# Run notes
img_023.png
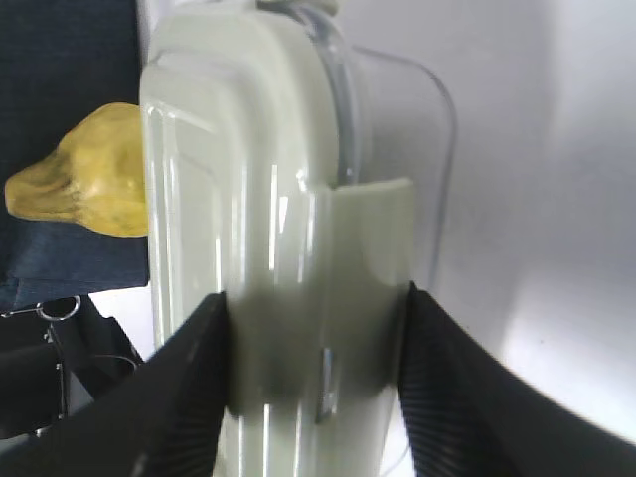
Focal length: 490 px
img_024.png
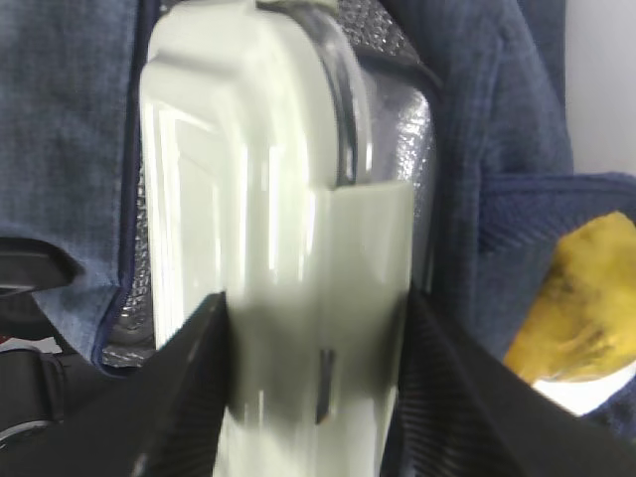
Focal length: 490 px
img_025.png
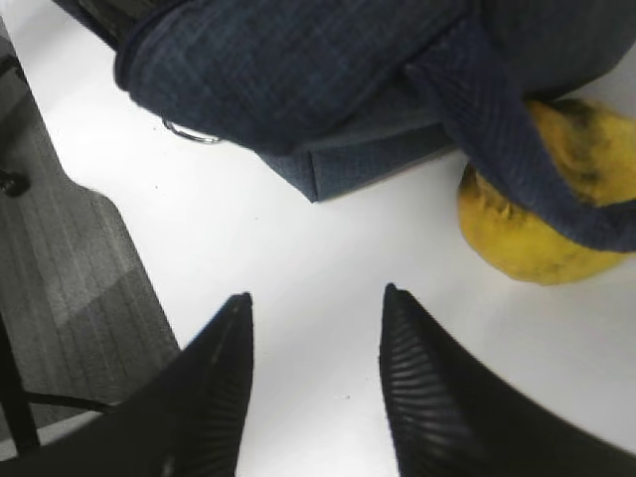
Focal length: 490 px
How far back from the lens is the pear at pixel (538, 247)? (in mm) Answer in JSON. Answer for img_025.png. {"result_mm": 177}
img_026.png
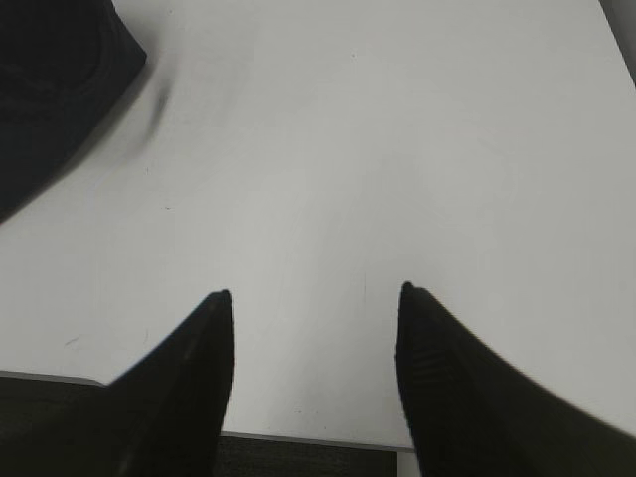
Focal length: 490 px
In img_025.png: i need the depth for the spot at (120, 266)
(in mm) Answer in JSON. {"result_mm": 1279}
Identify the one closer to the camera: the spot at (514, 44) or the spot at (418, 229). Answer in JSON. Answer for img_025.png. {"result": "spot at (514, 44)"}
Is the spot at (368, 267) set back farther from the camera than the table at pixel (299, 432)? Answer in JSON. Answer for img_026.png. {"result": true}
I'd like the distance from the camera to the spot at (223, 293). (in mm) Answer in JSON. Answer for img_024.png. {"result_mm": 111}
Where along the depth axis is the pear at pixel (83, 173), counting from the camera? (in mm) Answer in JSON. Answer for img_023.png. {"result_mm": 244}
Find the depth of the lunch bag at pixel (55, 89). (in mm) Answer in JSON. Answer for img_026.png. {"result_mm": 364}
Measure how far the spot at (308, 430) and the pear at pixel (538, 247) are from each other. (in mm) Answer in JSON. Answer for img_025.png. {"result_mm": 135}
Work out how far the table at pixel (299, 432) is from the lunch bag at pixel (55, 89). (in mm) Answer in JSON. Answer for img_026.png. {"result_mm": 300}
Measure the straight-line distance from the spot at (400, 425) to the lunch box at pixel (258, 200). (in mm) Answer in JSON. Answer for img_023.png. {"result_mm": 109}
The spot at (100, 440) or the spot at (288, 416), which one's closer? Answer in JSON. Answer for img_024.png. {"result": "spot at (100, 440)"}
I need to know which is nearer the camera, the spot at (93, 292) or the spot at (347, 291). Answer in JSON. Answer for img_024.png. {"result": "spot at (347, 291)"}
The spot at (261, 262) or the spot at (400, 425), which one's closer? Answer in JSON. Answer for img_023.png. {"result": "spot at (261, 262)"}
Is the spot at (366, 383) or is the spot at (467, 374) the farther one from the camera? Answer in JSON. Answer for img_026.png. {"result": "spot at (366, 383)"}
